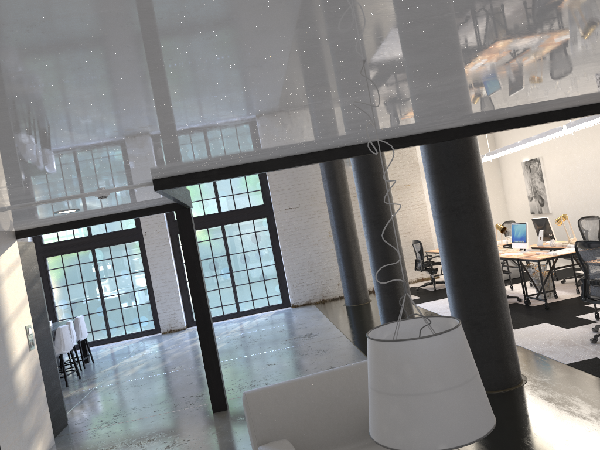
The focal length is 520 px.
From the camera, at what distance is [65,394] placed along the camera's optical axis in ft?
25.2

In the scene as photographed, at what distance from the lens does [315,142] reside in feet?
11.1

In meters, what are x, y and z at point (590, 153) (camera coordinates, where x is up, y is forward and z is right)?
(1.43, 9.32, 5.22)

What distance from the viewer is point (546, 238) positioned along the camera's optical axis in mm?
8731

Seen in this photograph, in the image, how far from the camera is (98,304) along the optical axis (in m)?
12.0

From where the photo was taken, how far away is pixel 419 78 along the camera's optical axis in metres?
2.21

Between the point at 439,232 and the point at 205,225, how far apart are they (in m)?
8.15

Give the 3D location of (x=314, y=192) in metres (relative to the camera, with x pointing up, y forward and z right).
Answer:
(0.95, 12.19, 0.34)

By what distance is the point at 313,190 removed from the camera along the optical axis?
12.2 m

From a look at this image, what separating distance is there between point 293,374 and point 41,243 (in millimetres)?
8066

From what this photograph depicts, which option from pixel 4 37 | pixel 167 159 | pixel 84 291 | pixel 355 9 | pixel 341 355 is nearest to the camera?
pixel 4 37

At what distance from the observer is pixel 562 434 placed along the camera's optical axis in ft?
11.9

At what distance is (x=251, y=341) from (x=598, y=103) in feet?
21.7

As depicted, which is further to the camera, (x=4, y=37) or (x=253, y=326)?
(x=253, y=326)

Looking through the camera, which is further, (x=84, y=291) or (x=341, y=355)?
(x=84, y=291)

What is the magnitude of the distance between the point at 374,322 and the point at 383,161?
2.73m

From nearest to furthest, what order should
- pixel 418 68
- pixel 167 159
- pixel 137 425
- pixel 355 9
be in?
pixel 355 9 < pixel 418 68 < pixel 167 159 < pixel 137 425

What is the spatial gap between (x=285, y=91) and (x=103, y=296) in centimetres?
1112

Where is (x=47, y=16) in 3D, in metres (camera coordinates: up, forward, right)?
(0.46, 1.10, -0.53)

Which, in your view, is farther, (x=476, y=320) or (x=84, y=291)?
(x=84, y=291)

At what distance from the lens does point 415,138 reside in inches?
152

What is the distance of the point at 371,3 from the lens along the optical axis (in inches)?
52.9

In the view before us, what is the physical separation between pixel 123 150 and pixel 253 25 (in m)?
1.42
